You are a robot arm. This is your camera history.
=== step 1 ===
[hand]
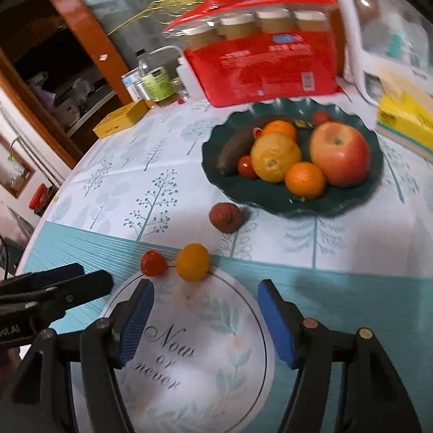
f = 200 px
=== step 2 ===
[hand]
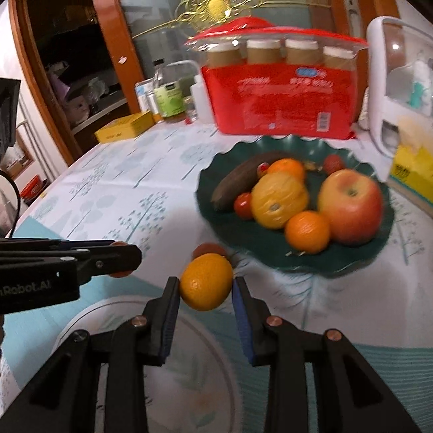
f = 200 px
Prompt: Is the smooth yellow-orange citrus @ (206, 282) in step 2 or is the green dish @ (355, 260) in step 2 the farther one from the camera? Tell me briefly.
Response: The green dish is the more distant one.

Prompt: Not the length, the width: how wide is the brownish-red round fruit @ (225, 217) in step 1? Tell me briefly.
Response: 35 millimeters

